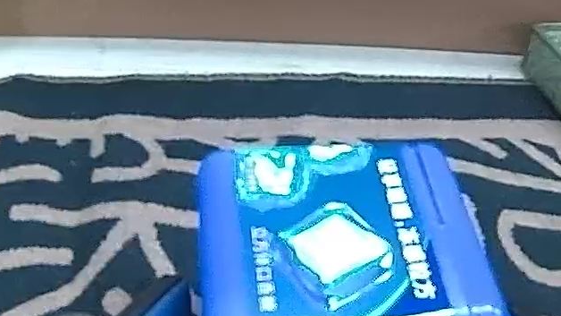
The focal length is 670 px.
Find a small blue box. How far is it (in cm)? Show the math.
Pixel: (352, 308)
Edge pixels: (202, 305), (495, 284)
Span in the image = sqrt((495 - 202)^2 + (305 - 284)^2) = 294 px
Actual span: about 5.3 cm
Distance = focal length * actual span / span in the image = 670 * 5.3 / 294 = 12.1 cm
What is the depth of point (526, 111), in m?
0.259
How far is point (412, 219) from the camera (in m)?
0.128
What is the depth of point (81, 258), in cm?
18.0
